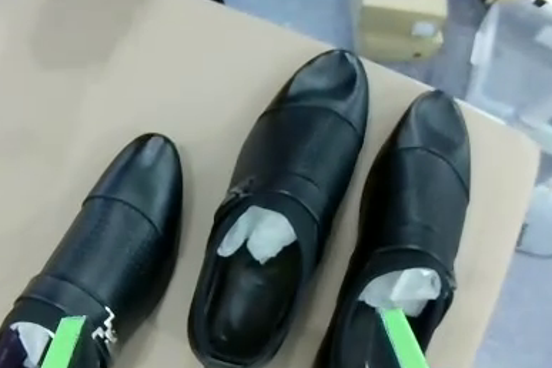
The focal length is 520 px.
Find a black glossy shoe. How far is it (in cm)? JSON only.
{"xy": [106, 274], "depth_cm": 35.6}
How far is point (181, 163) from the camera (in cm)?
43.4
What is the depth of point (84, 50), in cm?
46.0
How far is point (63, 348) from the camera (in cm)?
11.7
